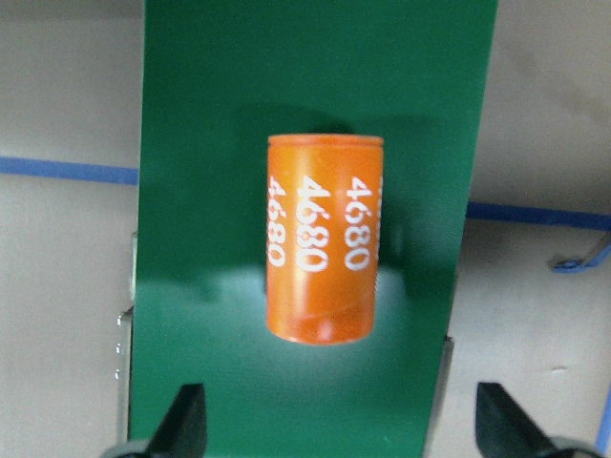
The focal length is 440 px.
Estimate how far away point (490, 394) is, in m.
0.135
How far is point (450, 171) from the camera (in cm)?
20.0
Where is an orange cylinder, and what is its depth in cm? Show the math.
Pixel: (323, 176)
Opposite edges: (319, 344), (326, 135)
Apparent size = sqrt((326 - 319)**2 + (344 - 135)**2) = 209 px
Physical size ~ 7.9 cm
Depth = focal length * physical size / apparent size = 440 * 7.9 / 209 = 16.6 cm
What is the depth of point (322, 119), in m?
0.194
